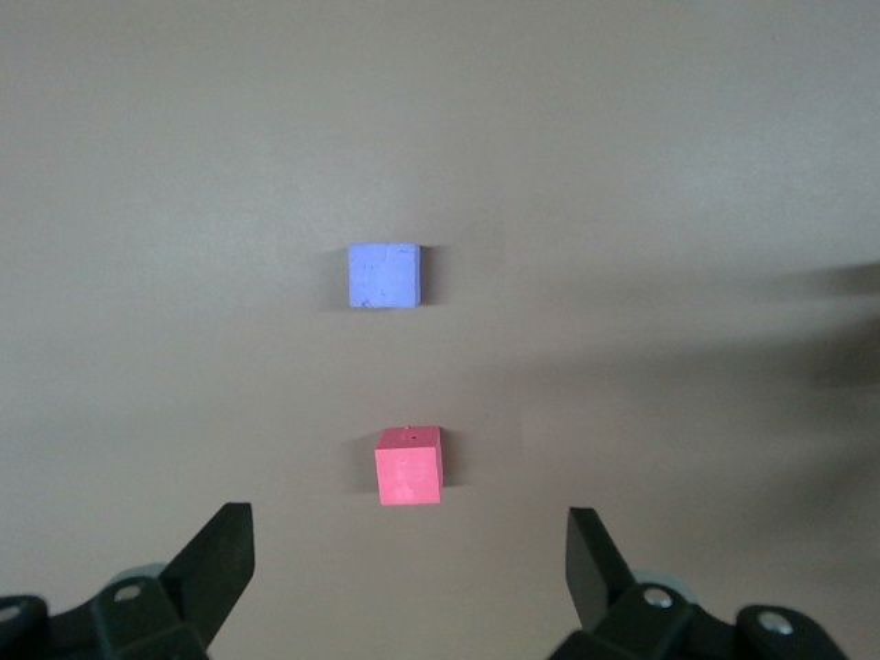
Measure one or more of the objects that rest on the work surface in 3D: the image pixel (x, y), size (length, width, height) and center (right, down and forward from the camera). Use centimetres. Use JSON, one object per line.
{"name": "pink cube", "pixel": [409, 458], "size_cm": [6.4, 6.3, 5.9], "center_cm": [-2.8, 13.5, 54.8]}

